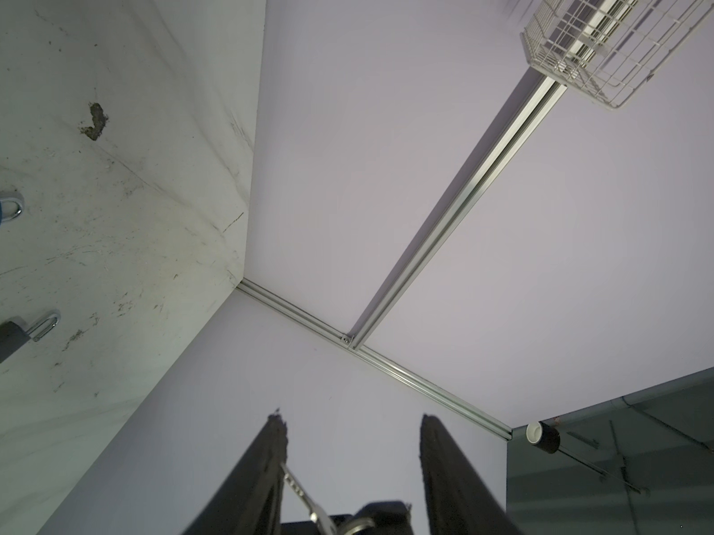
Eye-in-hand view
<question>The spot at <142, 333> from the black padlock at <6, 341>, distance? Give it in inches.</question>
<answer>9.5 inches</answer>
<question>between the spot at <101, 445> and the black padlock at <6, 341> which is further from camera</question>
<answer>the spot at <101, 445></answer>
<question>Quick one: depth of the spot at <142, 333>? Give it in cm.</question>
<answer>51.6 centimeters</answer>
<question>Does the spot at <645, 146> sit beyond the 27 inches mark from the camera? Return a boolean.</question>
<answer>false</answer>
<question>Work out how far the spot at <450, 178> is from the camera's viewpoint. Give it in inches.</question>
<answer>20.0 inches</answer>
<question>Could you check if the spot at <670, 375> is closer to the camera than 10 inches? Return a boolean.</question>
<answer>false</answer>
